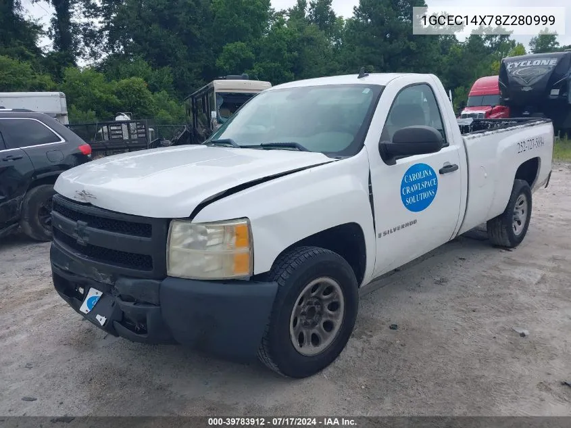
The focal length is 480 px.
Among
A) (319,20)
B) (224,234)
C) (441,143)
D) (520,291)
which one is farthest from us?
(319,20)

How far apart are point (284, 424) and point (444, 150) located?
2.50 metres

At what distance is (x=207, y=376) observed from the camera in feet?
10.1

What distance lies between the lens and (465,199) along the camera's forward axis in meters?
4.20

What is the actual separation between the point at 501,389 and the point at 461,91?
42.2 metres

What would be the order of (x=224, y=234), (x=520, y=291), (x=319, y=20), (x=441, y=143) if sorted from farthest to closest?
1. (x=319, y=20)
2. (x=520, y=291)
3. (x=441, y=143)
4. (x=224, y=234)

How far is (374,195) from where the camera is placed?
10.6ft

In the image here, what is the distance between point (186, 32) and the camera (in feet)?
151

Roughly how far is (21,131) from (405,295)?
5.23 m

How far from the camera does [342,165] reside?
120 inches

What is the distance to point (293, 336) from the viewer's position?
281 centimetres

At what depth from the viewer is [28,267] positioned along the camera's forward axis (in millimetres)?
5352

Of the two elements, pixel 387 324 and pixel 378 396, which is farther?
pixel 387 324

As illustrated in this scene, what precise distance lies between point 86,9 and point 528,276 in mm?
47588

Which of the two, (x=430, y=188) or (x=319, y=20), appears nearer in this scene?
(x=430, y=188)

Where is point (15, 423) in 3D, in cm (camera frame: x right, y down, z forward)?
(-150, 116, 265)

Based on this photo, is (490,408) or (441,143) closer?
(490,408)

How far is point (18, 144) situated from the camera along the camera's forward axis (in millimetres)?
6113

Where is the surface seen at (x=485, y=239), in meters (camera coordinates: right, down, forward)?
(2.46, 0.32, 5.89)

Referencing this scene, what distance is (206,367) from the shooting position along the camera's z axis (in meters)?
3.17

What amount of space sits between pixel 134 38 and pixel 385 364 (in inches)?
1810

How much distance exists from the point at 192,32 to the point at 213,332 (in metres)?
47.7

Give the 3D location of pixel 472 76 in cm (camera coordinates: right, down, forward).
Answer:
(1669, -1234, 4284)
